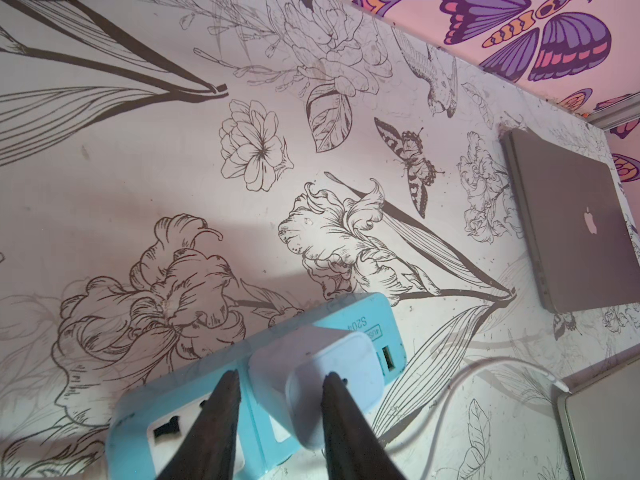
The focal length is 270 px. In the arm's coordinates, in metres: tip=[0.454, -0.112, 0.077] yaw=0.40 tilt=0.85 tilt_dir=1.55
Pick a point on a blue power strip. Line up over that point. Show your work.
Blue power strip: at (359, 312)
Spot straight below the gripper: (281, 387)
Error right in the image ≈ 0.069 m
Error up in the image ≈ 0.025 m
Image right, in the arm's axes = (cos(yaw), sin(yaw)) = (cos(0.40), sin(0.40)) = (0.921, 0.389)
Image up, in the arm's axes = (-sin(yaw), cos(yaw)) = (-0.389, 0.921)
Move = error right × image right + error up × image up = 0.069 × (0.921, 0.389) + 0.025 × (-0.389, 0.921) = (0.054, 0.050) m
Goal = tip + move = (0.454, -0.112) + (0.054, 0.050) = (0.508, -0.062) m
Distance to move = √(0.054² + 0.050²) = 0.074 m
Lined up before the move (within 0.02 m)? 0.074 ≥ 0.02, so no
